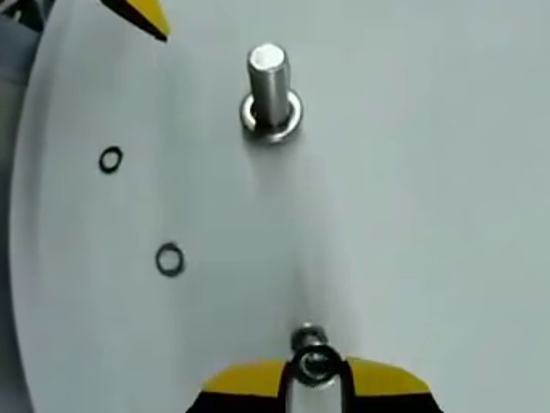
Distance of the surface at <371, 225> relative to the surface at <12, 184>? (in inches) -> approx 10.3 inches
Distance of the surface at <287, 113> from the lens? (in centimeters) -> That's 18.2 centimeters.
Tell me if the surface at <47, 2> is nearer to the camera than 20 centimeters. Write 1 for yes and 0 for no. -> 0
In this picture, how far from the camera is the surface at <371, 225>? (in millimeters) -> Close to 188 millimeters.
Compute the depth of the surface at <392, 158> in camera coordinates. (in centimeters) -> The surface at <392, 158> sits about 19.7 centimeters away.
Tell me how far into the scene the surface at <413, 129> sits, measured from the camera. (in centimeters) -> The depth is 20.1 centimeters.
